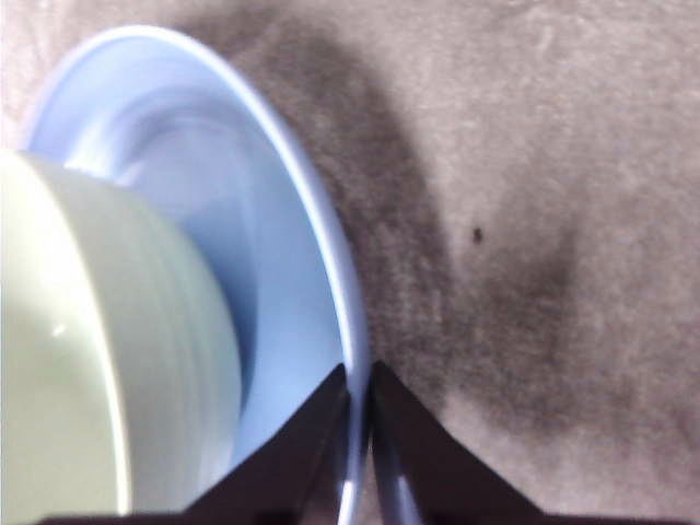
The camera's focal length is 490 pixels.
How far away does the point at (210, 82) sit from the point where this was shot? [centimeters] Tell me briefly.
Around 14.9cm.
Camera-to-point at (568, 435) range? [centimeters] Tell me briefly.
The point at (568, 435) sits about 10.6cm away.
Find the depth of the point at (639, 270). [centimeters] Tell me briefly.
About 9.6cm.
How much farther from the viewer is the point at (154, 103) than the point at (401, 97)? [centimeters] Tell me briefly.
I'd say 4.5cm.
